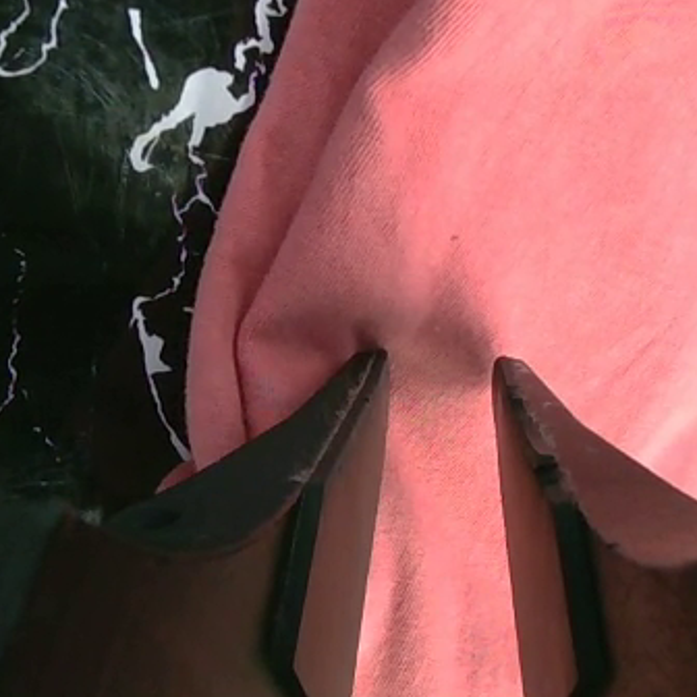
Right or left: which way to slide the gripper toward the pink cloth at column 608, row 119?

right

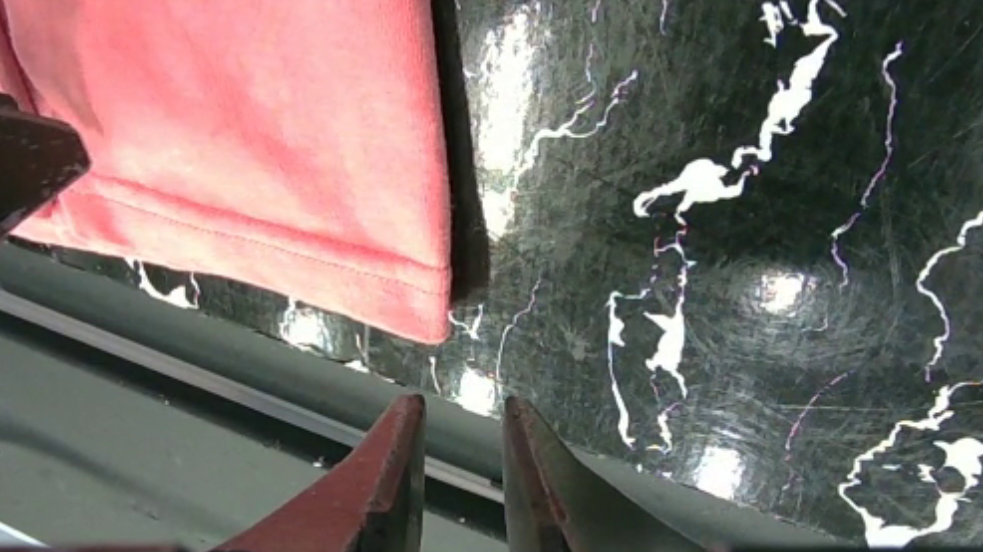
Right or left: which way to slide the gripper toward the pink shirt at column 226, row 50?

left

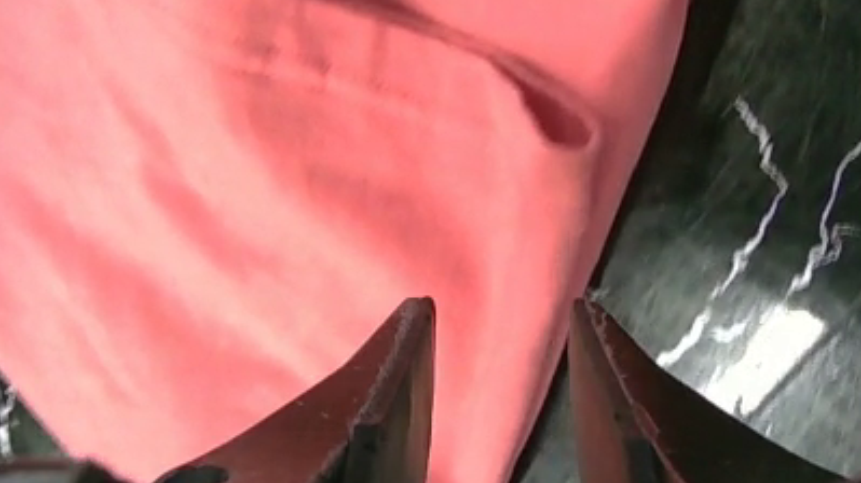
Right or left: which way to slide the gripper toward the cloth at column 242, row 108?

left

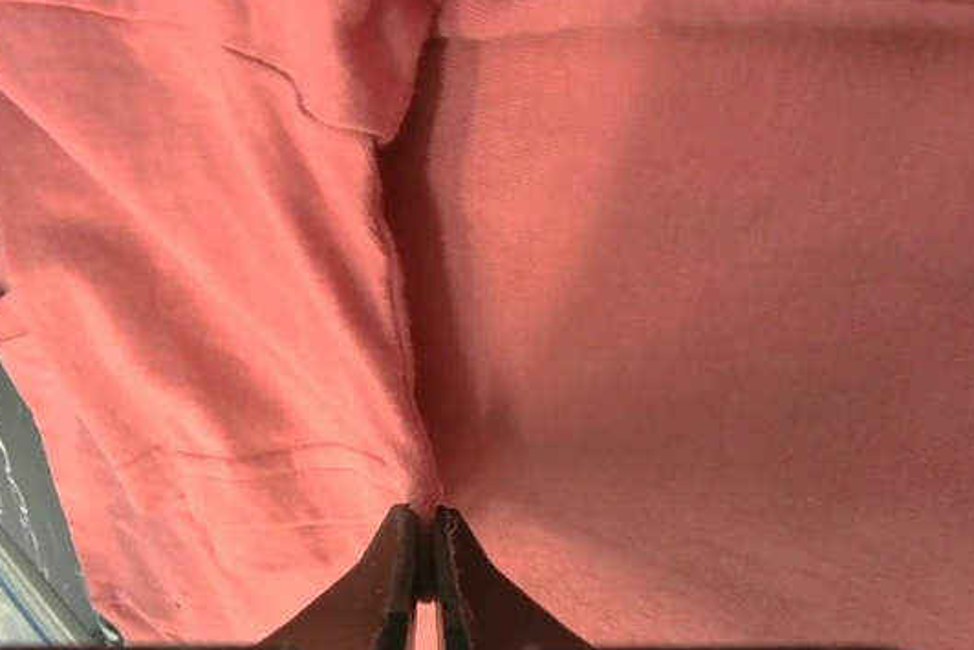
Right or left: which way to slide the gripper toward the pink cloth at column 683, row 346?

right

